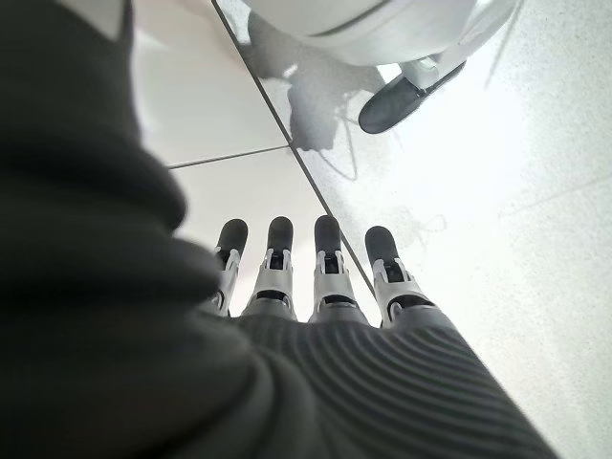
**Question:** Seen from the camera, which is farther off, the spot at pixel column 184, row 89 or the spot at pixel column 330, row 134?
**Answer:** spot at pixel column 330, row 134

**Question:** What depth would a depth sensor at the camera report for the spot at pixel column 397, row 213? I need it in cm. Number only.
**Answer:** 53.6

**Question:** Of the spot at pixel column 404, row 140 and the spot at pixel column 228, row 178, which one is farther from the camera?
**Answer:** spot at pixel column 404, row 140

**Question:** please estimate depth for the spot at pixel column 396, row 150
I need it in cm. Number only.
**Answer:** 50.9

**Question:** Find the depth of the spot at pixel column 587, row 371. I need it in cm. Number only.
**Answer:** 49.0

